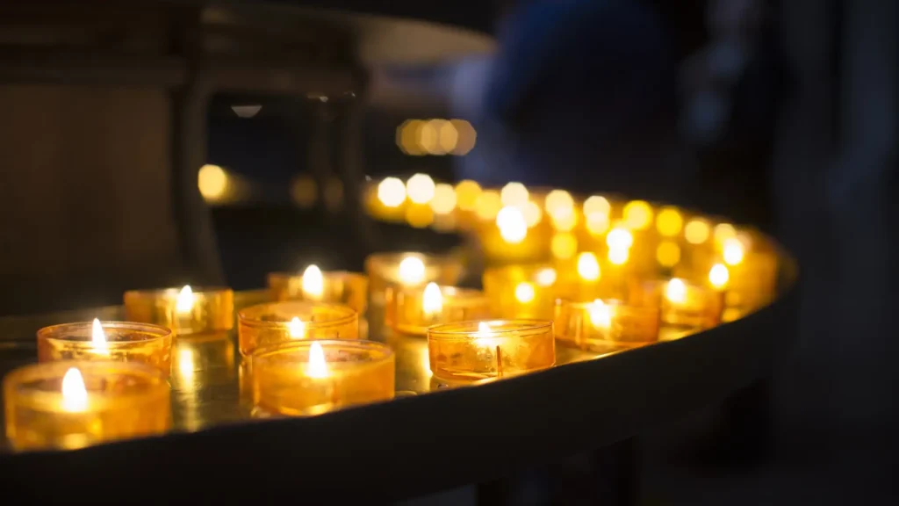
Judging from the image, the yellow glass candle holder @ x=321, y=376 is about 1.6 inches long.
